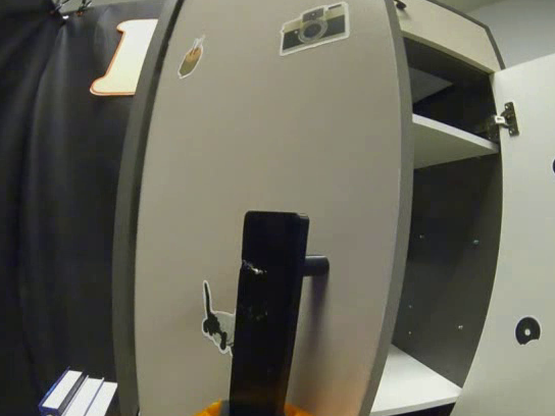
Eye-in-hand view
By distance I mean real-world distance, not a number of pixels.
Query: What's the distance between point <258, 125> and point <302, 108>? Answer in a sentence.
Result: The straight-line distance between point <258, 125> and point <302, 108> is 2.5 centimeters.
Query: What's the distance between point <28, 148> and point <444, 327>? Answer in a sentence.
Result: The straight-line distance between point <28, 148> and point <444, 327> is 87.1 centimeters.
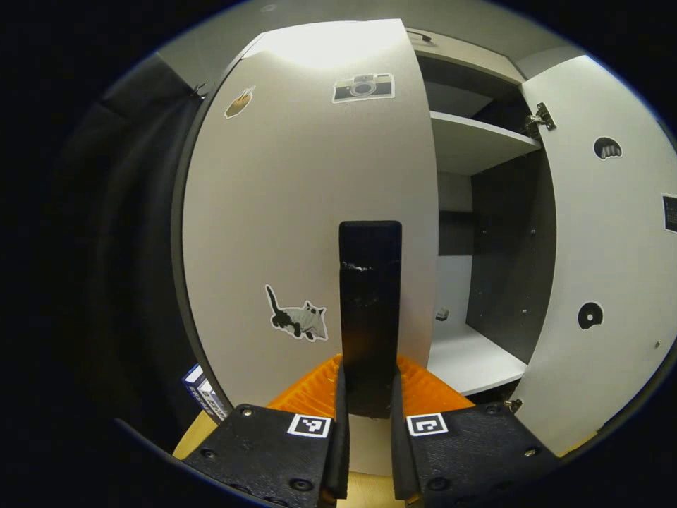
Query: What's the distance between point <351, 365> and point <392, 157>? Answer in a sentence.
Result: The straight-line distance between point <351, 365> and point <392, 157> is 14.7 centimeters.
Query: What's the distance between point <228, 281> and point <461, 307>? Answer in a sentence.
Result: The straight-line distance between point <228, 281> and point <461, 307> is 42.8 centimeters.
